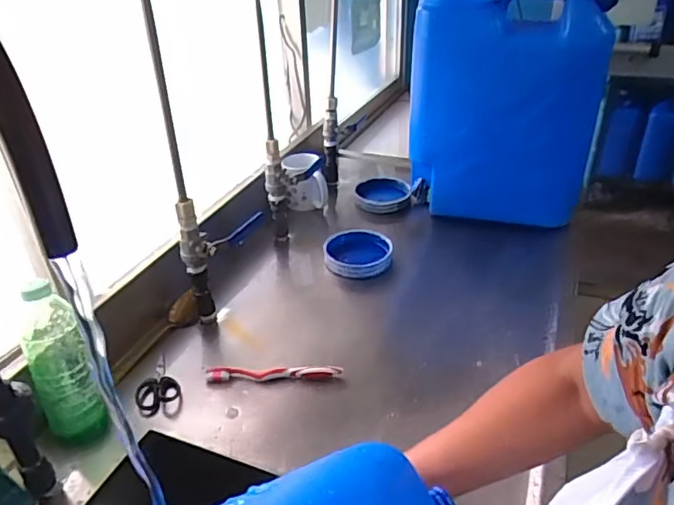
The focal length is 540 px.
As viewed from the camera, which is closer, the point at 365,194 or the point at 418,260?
the point at 418,260

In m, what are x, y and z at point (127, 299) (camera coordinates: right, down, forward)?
(-0.306, 0.068, 0.796)

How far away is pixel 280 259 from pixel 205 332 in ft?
0.731

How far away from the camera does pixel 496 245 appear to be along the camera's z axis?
3.239 feet

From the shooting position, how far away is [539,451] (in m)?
0.477

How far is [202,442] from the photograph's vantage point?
0.650 m

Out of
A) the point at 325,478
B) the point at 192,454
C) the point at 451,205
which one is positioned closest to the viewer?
the point at 325,478

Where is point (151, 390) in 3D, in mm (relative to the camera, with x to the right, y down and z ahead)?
(-245, 182, 715)

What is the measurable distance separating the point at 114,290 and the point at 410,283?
0.455 m

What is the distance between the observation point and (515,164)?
100.7 cm

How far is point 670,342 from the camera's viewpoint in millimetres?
287

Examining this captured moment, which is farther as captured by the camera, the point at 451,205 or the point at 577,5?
the point at 451,205

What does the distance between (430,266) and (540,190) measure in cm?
31.2

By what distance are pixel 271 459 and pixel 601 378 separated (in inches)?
15.49

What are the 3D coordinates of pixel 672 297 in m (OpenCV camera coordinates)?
(0.193, 0.026, 0.301)

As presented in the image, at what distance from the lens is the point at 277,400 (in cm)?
70.4

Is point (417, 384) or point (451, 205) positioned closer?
point (417, 384)

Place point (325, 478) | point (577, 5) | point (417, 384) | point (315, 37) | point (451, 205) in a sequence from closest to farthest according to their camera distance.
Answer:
point (325, 478) → point (417, 384) → point (577, 5) → point (451, 205) → point (315, 37)

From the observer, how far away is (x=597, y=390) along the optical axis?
0.386 metres

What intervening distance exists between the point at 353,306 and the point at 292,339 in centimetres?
12.2

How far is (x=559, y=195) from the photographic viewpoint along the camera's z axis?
1.079m

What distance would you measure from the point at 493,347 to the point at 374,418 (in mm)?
218

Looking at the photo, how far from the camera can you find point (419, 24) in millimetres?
896
